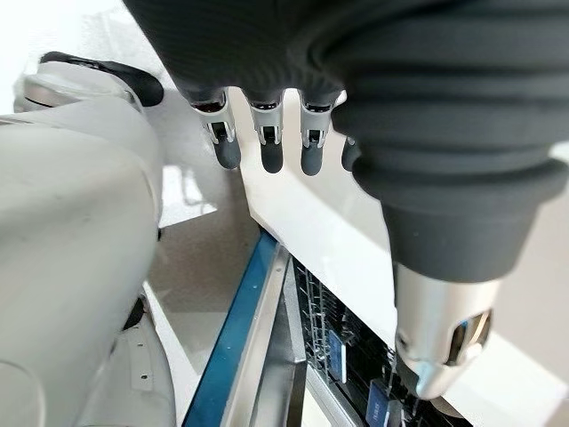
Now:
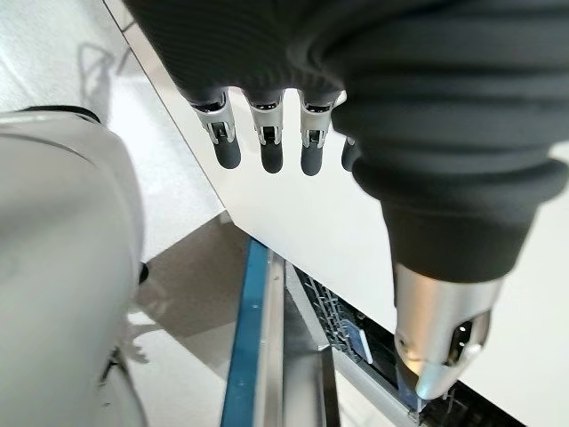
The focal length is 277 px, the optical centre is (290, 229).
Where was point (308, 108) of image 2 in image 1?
on the gripper
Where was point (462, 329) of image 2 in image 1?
on the gripper
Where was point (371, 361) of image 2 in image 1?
[345, 382]
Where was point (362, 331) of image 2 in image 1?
[344, 346]
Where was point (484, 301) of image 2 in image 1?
on the gripper
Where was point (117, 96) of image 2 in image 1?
hidden
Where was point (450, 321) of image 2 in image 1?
on the gripper
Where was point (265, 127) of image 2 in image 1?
on the gripper
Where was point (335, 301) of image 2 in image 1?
[324, 310]
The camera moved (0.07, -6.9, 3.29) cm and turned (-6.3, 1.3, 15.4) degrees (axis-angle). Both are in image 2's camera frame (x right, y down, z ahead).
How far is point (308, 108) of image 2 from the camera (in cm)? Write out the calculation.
Same point in image 1: it moves with the camera, so can't triangulate
Depth by eye ≈ 14.3 cm
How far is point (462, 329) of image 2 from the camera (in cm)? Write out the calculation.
Same point in image 1: it moves with the camera, so can't triangulate
Depth by eye ≈ 6.9 cm
